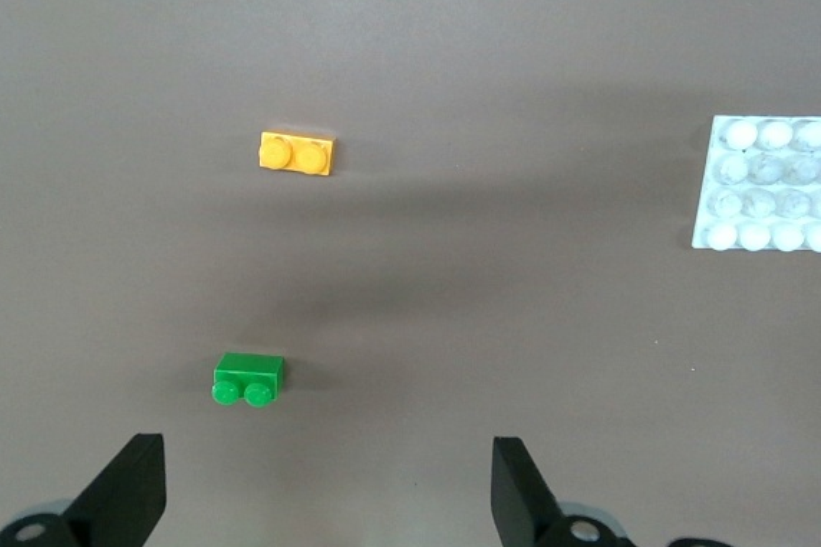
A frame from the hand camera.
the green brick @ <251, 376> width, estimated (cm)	6.8
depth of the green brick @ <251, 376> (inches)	21.6
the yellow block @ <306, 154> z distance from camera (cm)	48.3
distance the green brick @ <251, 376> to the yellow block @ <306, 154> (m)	0.228
